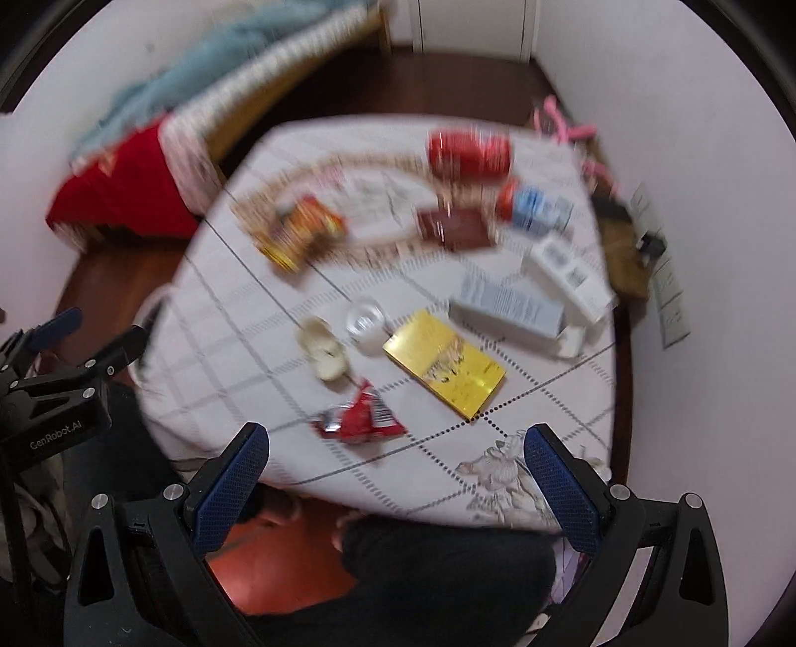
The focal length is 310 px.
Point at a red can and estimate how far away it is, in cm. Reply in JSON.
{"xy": [470, 151], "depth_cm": 31.9}
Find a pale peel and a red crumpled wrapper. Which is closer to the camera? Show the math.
Pale peel: pixel (324, 351), depth: about 29.1 cm
Red crumpled wrapper: pixel (358, 421), depth: about 24.1 cm
Depths: 24.1 < 29.1
Closer to the camera: red crumpled wrapper
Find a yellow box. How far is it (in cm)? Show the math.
Pixel: (445, 368)
Opposite edges: (399, 327), (489, 397)
Apparent size = sqrt((489 - 399)^2 + (397 - 327)^2) = 114 px
Real size: about 10.3 cm
Distance from the camera = focal length * real size / apparent size = 310 * 10.3 / 114 = 28.0 cm
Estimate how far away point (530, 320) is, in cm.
25.3
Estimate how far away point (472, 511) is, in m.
0.230
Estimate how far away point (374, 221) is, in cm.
35.0
